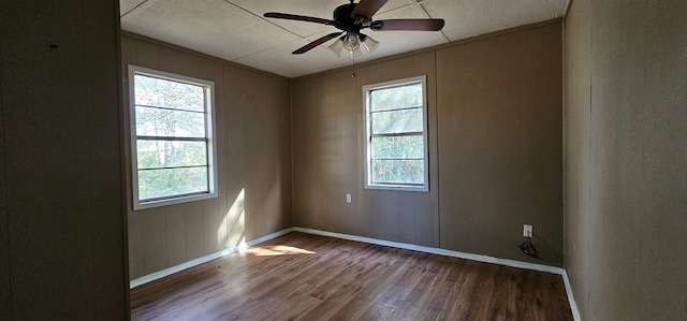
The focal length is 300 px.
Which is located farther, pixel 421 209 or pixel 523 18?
pixel 421 209

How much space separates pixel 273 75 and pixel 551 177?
3770 millimetres

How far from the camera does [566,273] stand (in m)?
2.79

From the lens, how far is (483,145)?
3289mm

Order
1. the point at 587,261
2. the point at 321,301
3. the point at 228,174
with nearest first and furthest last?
the point at 587,261 → the point at 321,301 → the point at 228,174

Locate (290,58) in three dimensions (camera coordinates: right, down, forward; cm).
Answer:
(-68, -131, 383)

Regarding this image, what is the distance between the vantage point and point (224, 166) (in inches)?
151

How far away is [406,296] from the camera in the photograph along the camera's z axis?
8.55 feet

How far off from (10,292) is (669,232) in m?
1.73

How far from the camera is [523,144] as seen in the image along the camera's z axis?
306 cm

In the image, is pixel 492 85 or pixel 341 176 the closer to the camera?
pixel 492 85

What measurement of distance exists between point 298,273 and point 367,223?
4.37 feet

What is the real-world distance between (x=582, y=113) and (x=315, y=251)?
10.1 feet

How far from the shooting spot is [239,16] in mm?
2633

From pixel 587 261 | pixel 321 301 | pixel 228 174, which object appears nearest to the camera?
pixel 587 261

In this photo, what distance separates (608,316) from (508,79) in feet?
7.83

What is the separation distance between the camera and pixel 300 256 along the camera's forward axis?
12.2ft

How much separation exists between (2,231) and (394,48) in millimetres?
3534

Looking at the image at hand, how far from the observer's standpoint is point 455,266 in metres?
3.21

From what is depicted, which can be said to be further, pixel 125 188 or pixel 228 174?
pixel 228 174

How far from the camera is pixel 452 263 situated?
330 centimetres

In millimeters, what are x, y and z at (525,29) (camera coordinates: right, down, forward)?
(1827, -1315, 2998)

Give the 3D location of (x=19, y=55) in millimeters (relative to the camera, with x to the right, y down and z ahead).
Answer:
(-814, -265, 751)
